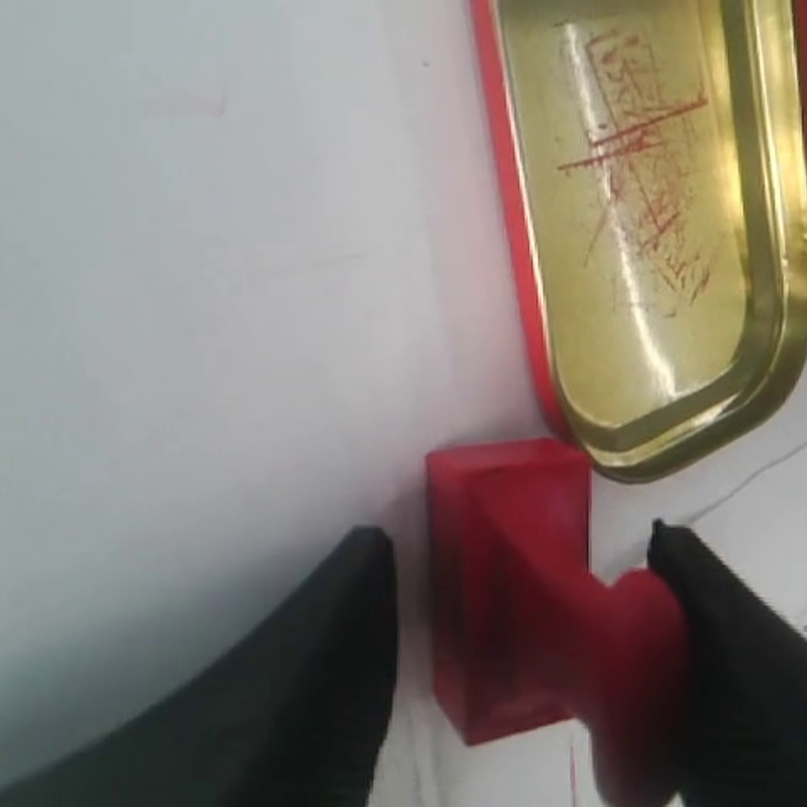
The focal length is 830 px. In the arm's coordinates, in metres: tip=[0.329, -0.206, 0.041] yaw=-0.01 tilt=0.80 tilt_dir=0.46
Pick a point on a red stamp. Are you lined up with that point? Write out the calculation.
Red stamp: at (496, 631)
Going straight down, the gripper lands at: (469, 570)
Error right in the image ≈ -0.004 m
Error up in the image ≈ -0.005 m
Image right, in the arm's axes = (cos(yaw), sin(yaw)) = (cos(-0.01), sin(-0.01)) = (1.000, -0.010)
Image up, in the arm's axes = (-sin(yaw), cos(yaw)) = (0.010, 1.000)
Move = error right × image right + error up × image up = -0.004 × (1.000, -0.010) + (-0.005) × (0.010, 1.000) = (-0.004, -0.005) m
Target = tip + move = (0.329, -0.206) + (-0.004, -0.005) = (0.325, -0.211) m
Length of the move = √((-0.004)² + (-0.005)²) = 0.006 m
Lined up (within 0.02 m)? 0.006 < 0.02, so yes
